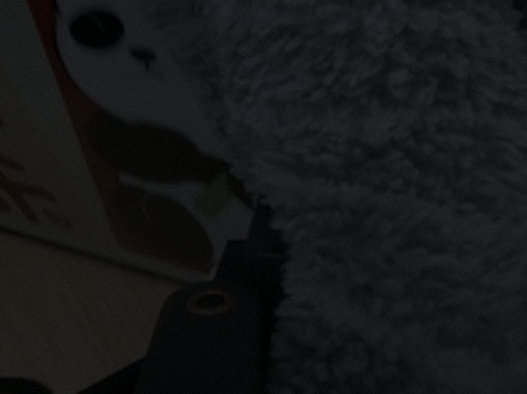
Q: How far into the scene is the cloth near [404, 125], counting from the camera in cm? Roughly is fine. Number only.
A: 6
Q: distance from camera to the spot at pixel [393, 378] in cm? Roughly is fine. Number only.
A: 6
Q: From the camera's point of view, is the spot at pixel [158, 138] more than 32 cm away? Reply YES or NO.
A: NO.
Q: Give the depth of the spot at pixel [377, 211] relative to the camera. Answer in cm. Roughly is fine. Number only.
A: 7
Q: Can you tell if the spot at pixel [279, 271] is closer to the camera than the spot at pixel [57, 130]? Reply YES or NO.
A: YES.
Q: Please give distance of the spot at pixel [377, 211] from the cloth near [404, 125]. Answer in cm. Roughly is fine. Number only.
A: 1
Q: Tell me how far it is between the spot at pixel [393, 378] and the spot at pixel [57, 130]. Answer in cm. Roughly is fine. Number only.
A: 16
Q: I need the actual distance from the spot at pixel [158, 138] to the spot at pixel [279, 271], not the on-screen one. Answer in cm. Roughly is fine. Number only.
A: 11
